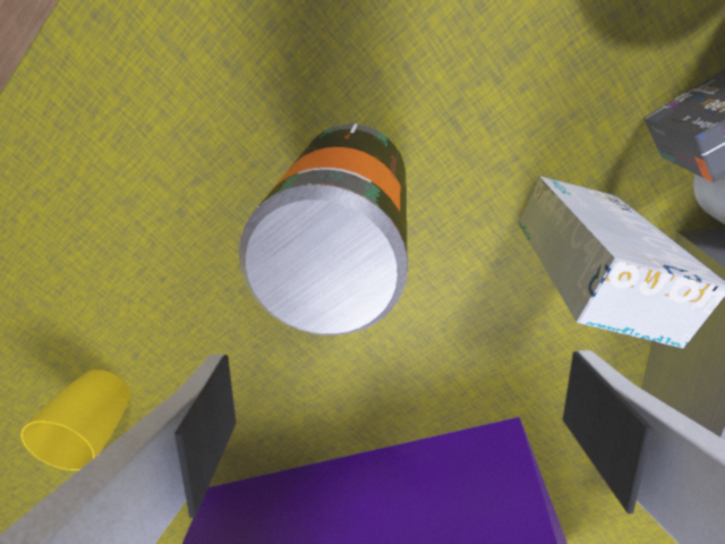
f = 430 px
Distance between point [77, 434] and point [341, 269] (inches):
13.5 inches
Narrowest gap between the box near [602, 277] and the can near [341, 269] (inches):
3.0 inches
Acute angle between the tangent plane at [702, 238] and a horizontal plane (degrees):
90 deg
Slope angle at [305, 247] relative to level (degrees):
0 deg
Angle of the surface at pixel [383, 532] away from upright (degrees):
0 deg
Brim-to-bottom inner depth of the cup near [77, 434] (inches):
2.1 inches
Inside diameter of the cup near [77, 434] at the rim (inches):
2.1 inches
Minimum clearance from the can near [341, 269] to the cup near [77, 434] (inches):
9.4 inches
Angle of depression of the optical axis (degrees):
60 deg
